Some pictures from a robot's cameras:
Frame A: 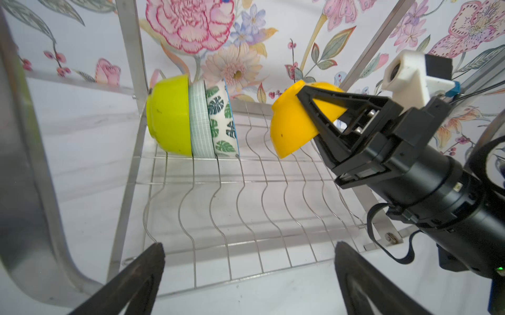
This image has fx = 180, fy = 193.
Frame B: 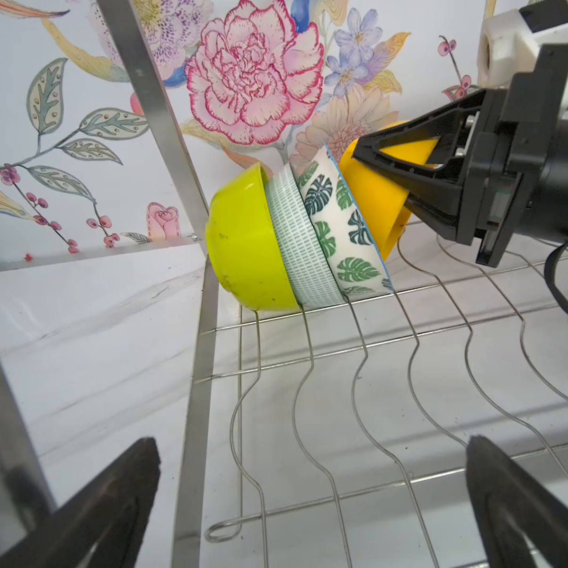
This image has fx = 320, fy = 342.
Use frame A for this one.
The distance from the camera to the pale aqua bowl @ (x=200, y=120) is 224 mm.
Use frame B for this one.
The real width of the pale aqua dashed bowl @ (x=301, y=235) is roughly 27 mm.
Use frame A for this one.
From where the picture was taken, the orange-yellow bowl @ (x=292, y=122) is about 197 mm away.
